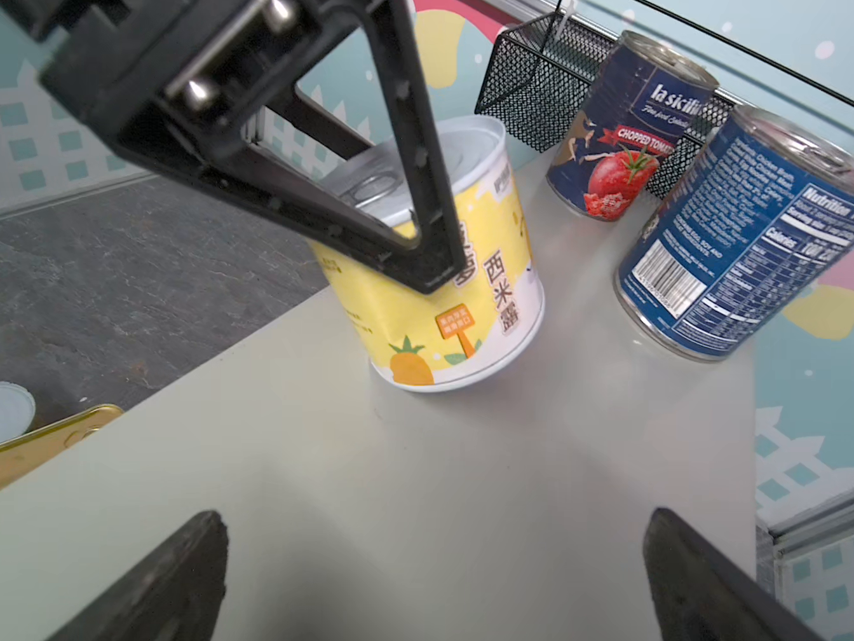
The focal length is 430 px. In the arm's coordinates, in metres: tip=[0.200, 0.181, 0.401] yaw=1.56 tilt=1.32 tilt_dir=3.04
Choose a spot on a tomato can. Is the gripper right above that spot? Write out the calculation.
Tomato can: pixel (650, 92)
Where the gripper would land: (380, 604)
Gap right in the picture: about 0.136 m
Gap up in the picture: about 0.254 m
Picture right, in the arm's axes = (cos(yaw), sin(yaw)) = (cos(1.56), sin(1.56)) = (0.011, 1.000)
Picture up, in the arm's axes = (-sin(yaw), cos(yaw)) = (-1.000, 0.011)
Move = gap right * picture right + gap up * picture up = 0.136 * (0.011, 1.000) + 0.254 * (-1.000, 0.011) = (-0.253, 0.139) m
New position = tip + move = (0.200, 0.181) + (-0.253, 0.139) = (-0.053, 0.320) m
Distance to move = sqrt((-0.253)^2 + 0.139^2) = 0.289 m
Lined up (within 0.02 m)? 0.289 >= 0.02, so no
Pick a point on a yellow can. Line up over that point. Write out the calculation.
Yellow can: pixel (442, 338)
Where the gripper would land: (380, 604)
Gap right in the picture: about 0.005 m
Gap up in the picture: about 0.060 m
Picture right, in the arm's axes = (cos(yaw), sin(yaw)) = (cos(1.56), sin(1.56)) = (0.011, 1.000)
Picture up, in the arm's axes = (-sin(yaw), cos(yaw)) = (-1.000, 0.011)
Move = gap right * picture right + gap up * picture up = 0.005 * (0.011, 1.000) + 0.060 * (-1.000, 0.011) = (-0.060, 0.006) m
New position = tip + move = (0.200, 0.181) + (-0.060, 0.006) = (0.140, 0.187) m
Distance to move = sqrt((-0.060)^2 + 0.006^2) = 0.060 m
Lined up before moving (within 0.02 m)? 0.060 >= 0.02, so no
